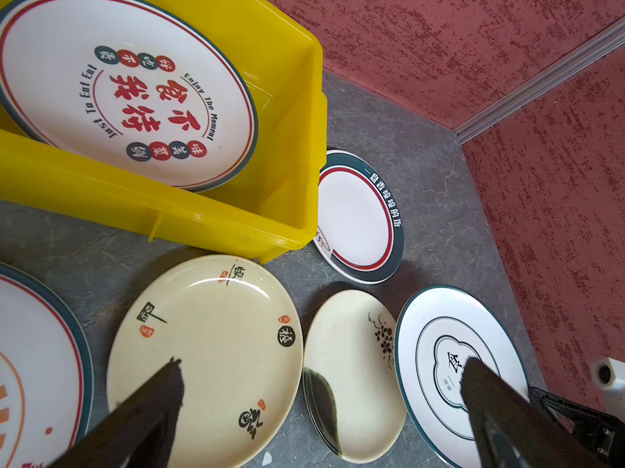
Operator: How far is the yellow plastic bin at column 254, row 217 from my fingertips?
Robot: Approximately 12.5 centimetres.
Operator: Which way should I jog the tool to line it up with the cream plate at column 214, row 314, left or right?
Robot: Left.
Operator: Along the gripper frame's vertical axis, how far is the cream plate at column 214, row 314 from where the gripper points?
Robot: 9.9 centimetres down.
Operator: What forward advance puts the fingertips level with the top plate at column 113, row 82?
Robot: Approximately 21.6 centimetres.
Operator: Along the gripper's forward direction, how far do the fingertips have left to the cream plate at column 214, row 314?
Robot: Approximately 12.7 centimetres.
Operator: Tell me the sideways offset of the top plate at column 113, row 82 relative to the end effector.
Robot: 18.3 centimetres to the left.
